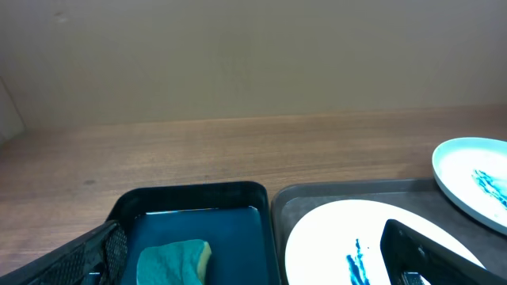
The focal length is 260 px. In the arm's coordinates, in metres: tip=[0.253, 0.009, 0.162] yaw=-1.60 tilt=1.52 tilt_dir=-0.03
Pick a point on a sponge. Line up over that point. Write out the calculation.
Sponge: pixel (173, 262)
Spot straight below the gripper: below the picture
Gap right in the picture ≈ -0.082 m
Gap up in the picture ≈ 0.092 m
Picture right, in the arm's axes = (cos(yaw), sin(yaw)) = (cos(-1.60), sin(-1.60)) = (-0.029, -1.000)
Picture up, in the arm's axes = (-sin(yaw), cos(yaw)) = (1.000, -0.029)
Move = gap right · picture right + gap up · picture up = -0.082 · (-0.029, -1.000) + 0.092 · (1.000, -0.029) = (0.094, 0.079) m
New position = tip + move = (0.253, 0.009) + (0.094, 0.079) = (0.347, 0.088) m
Length of the move = √(0.094² + 0.079²) = 0.123 m
Lined up before the move (within 0.02 m)? 0.123 ≥ 0.02, so no
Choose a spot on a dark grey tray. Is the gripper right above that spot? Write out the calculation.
Dark grey tray: pixel (414, 194)
Spot straight below the gripper: below the picture
Gap right in the picture ≈ 0.221 m
Gap up in the picture ≈ 0.212 m
Picture right, in the arm's axes = (cos(yaw), sin(yaw)) = (cos(-1.60), sin(-1.60)) = (-0.029, -1.000)
Picture up, in the arm's axes = (-sin(yaw), cos(yaw)) = (1.000, -0.029)
Move = gap right · picture right + gap up · picture up = 0.221 · (-0.029, -1.000) + 0.212 · (1.000, -0.029) = (0.206, -0.227) m
New position = tip + move = (0.253, 0.009) + (0.206, -0.227) = (0.459, -0.218) m
Length of the move = √(0.206² + (-0.227)²) = 0.307 m
Lined up (within 0.02 m)? 0.307 ≥ 0.02, so no
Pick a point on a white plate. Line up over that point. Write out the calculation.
White plate: pixel (345, 222)
Spot straight below the gripper: below the picture
Gap right in the picture ≈ 0.104 m
Gap up in the picture ≈ 0.153 m
Picture right, in the arm's axes = (cos(yaw), sin(yaw)) = (cos(-1.60), sin(-1.60)) = (-0.029, -1.000)
Picture up, in the arm's axes = (-sin(yaw), cos(yaw)) = (1.000, -0.029)
Move = gap right · picture right + gap up · picture up = 0.104 · (-0.029, -1.000) + 0.153 · (1.000, -0.029) = (0.150, -0.108) m
New position = tip + move = (0.253, 0.009) + (0.150, -0.108) = (0.403, -0.099) m
Length of the move = √(0.150² + (-0.108)²) = 0.185 m
Lined up before the move (within 0.02 m)? 0.185 ≥ 0.02, so no
